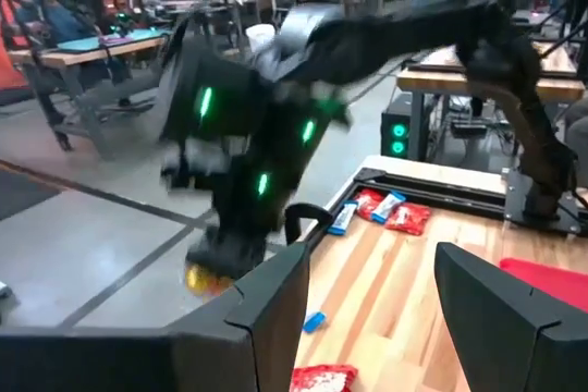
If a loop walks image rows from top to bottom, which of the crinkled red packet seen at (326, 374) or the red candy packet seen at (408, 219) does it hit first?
the red candy packet
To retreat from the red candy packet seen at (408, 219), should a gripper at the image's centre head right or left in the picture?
left
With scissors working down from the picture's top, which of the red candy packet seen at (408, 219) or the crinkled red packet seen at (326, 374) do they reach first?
the red candy packet
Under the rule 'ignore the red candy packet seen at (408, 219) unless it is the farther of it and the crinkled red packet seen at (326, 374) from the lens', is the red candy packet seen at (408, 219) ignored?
no
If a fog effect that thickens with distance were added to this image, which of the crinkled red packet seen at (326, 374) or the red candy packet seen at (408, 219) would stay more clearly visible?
the crinkled red packet
